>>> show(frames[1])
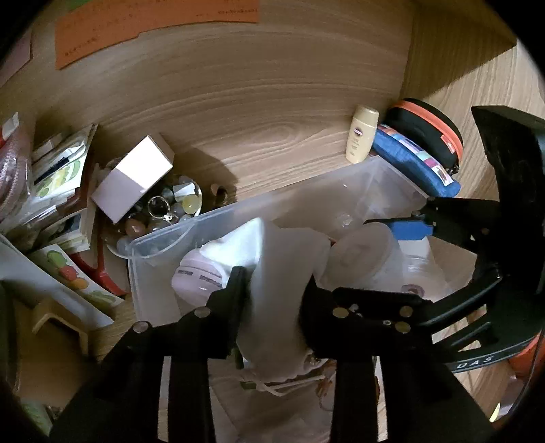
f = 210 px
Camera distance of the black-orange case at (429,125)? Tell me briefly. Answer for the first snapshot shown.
The black-orange case at (429,125) sits 9.5 in from the camera.

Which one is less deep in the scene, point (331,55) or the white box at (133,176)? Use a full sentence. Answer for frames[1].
The nearer to the camera, of point (331,55) and the white box at (133,176), is the white box at (133,176).

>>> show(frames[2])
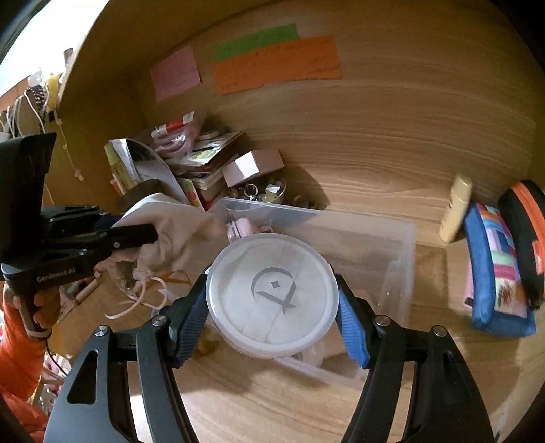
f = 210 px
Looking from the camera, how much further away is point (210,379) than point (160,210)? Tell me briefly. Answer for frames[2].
Depth-wise, point (210,379) exceeds point (160,210) by 0.9 in.

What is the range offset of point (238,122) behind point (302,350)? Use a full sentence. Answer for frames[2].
Relative to the camera, point (238,122) is deeper than point (302,350) by 9.8 in.

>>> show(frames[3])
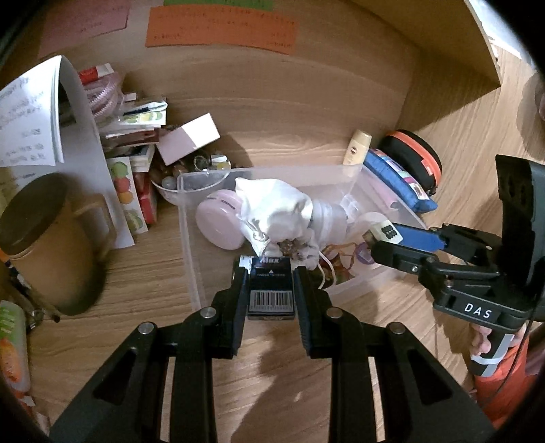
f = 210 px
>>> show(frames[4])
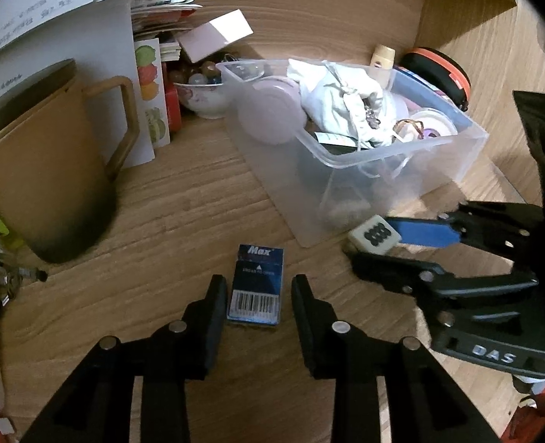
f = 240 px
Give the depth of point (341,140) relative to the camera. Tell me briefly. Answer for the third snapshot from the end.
The distance from the camera to point (341,140) is 10.7 in.

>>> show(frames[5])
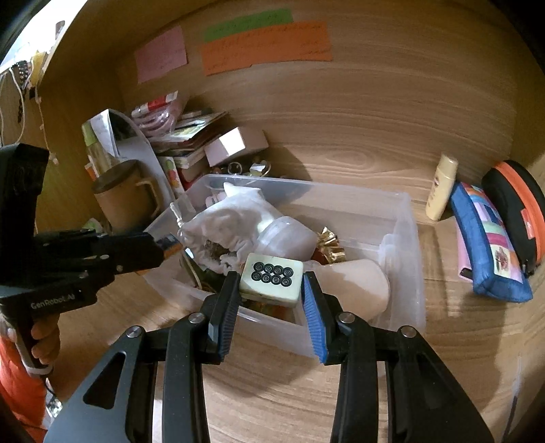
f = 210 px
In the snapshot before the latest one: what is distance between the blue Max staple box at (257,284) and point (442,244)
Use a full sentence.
The blue Max staple box at (257,284) and point (442,244) sit about 4.8 in from each other.

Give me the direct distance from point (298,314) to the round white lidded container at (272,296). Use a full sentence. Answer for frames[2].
The actual distance between point (298,314) and the round white lidded container at (272,296) is close to 0.6 in.

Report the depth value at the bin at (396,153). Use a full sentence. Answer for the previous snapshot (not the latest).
From the look of it, the bin at (396,153) is 4.1 in from the camera.

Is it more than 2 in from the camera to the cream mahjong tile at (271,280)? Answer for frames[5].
Yes.

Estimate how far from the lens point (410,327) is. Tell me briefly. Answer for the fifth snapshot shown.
The distance from the camera to point (410,327) is 2.5 in.

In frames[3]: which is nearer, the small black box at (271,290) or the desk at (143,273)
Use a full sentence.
In the depth comparison of the small black box at (271,290) and the desk at (143,273), the closer one is the small black box.

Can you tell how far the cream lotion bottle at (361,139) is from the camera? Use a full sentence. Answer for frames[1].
The cream lotion bottle at (361,139) appears at a camera distance of 11.5 in.

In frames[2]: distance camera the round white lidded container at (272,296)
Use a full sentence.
From where the picture was taken, the round white lidded container at (272,296) is about 3.6 in away.

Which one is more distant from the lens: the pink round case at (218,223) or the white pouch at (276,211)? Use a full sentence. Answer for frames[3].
In terms of distance to the camera, between the pink round case at (218,223) and the white pouch at (276,211) the larger belongs to the pink round case.

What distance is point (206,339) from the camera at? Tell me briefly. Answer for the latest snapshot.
Point (206,339) sits 2.8 in from the camera.

